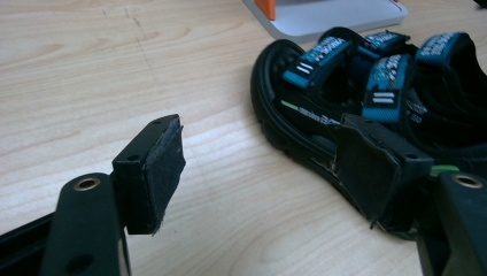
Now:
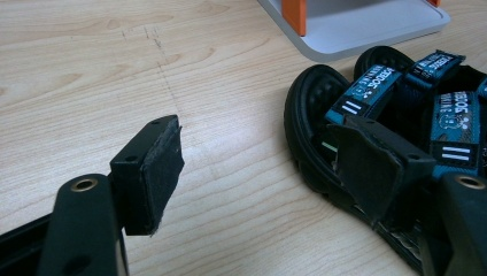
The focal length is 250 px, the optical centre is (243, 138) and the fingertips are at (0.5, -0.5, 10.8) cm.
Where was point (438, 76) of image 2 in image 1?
[383, 47]
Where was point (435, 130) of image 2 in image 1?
[370, 81]
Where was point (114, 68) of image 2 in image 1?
[95, 41]
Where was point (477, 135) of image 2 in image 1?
[401, 83]
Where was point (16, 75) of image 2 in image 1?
out of view
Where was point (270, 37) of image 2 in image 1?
[243, 21]
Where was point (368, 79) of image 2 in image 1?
[321, 47]
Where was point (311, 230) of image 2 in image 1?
[273, 181]
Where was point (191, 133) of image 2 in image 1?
[165, 99]
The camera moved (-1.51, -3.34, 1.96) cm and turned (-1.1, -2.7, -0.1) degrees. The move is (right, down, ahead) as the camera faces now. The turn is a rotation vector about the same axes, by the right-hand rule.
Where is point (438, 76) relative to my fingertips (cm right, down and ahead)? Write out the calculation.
Same point in image 1: (383, 47)
Lens distortion: small
Without the rotation = (383, 47) rotated by (1.1, 2.7, 0.1) degrees = (400, 39)
Disparity in x = 400 - 438 = -38 px
Pixels from centre = 400 - 243 = 157 px
Depth = (focal length * move right - pixels from centre * move ahead) / disparity = (250 * (-1.51) - 157 * 1.96) / (-38) = (-377.5 - 307.72) / (-38) = -685.22 / (-38) = 18.0 cm
Right of the camera ~ 14.2 cm
Down from the camera ~ -4.5 cm
Offset = (right, down, depth) - fingertips = (14.2, -4.5, 18.0) - (0.5, -0.5, 10.8) = (13.7, -4.0, 7.2) cm
Between the fingers? no
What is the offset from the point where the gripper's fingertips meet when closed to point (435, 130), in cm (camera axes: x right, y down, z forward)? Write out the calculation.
Same point in image 1: (370, 81)
Lens distortion: small
Without the rotation = (370, 81) rotated by (1.1, 2.7, 0.1) degrees = (386, 75)
Disparity in y = 75 - 130 = -55 px
Pixels from centre = 75 - 138 = -63 px
Depth = (focal length * move down - pixels from centre * move ahead) / disparity = (250 * (-3.34) - (-63) * 1.96) / (-55) = (-835 - (-123.48)) / (-55) = -711.52 / (-55) = 12.9 cm
Right of the camera = (x - centre x) * depth / focal length = (435 - 243) * 12.9 / 250 = 9.9 cm
Down from the camera = (y - centre y) * depth / focal length = (130 - 138) * 12.9 / 250 = -0.4 cm
Offset = (right, down, depth) - fingertips = (9.9, -0.4, 12.9) - (0.5, -0.5, 10.8) = (9.4, 0.1, 2.1) cm
Between the fingers? no
